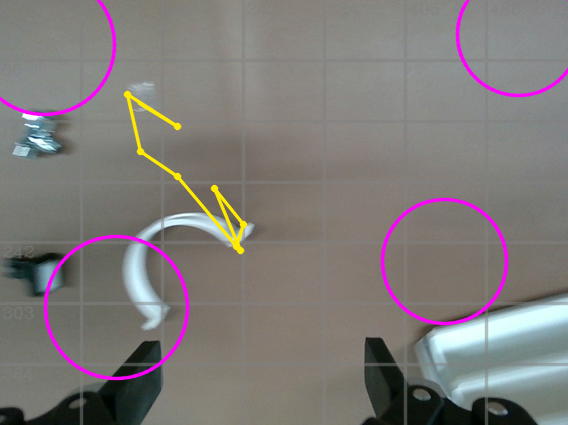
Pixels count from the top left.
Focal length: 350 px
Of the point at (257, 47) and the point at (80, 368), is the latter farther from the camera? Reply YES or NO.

YES

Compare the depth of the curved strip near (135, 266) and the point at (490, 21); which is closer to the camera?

point at (490, 21)

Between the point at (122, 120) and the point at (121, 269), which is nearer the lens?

point at (122, 120)

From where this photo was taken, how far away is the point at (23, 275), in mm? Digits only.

440

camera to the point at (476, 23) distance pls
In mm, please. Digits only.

350

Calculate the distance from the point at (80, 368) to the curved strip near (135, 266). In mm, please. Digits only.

212

